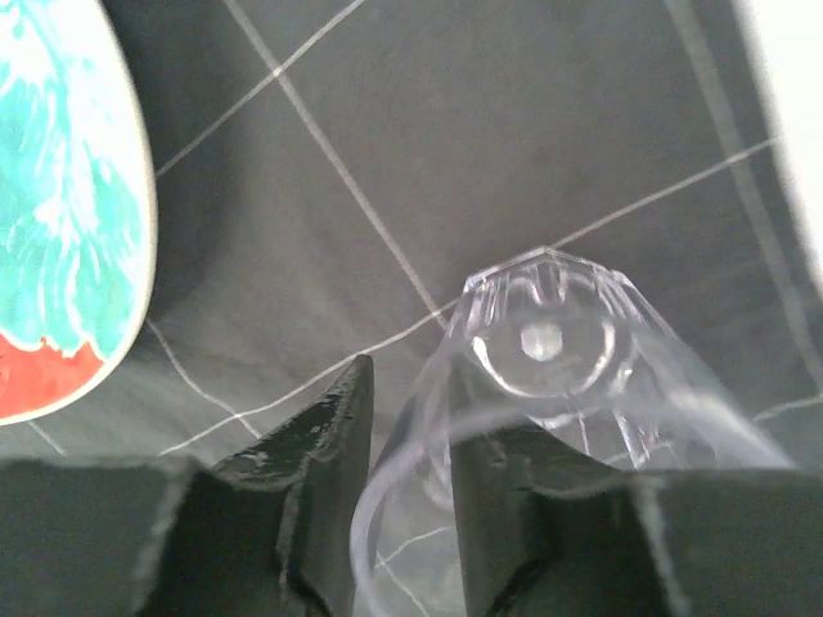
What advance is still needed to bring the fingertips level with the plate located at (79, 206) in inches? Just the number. 1.7
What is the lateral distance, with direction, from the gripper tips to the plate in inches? left by 4.1
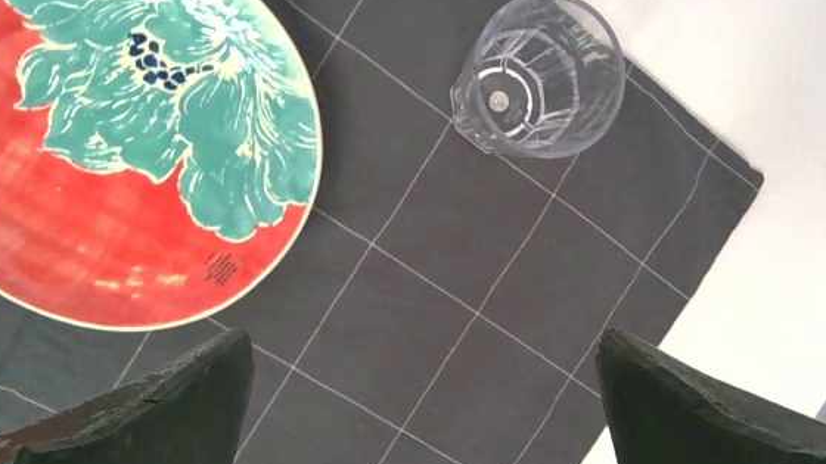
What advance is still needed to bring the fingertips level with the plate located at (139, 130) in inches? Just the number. 7.7
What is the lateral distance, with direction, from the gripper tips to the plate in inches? left by 6.6
